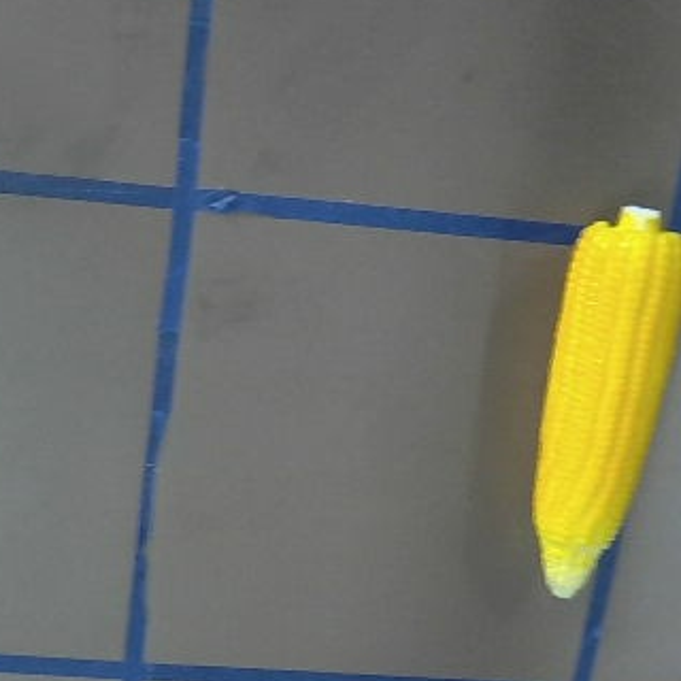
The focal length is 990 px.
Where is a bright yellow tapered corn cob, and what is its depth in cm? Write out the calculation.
Pixel: (624, 296)
Opposite edges: (561, 597), (643, 209)
Size in the image = sqrt((643 - 561)**2 + (597 - 209)**2) = 397 px
Real size ~ 18.9 cm
Depth = focal length * real size / size in the image = 990 * 18.9 / 397 = 47.1 cm
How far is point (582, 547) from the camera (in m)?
0.47
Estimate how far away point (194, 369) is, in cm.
47.2
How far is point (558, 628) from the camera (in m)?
0.52
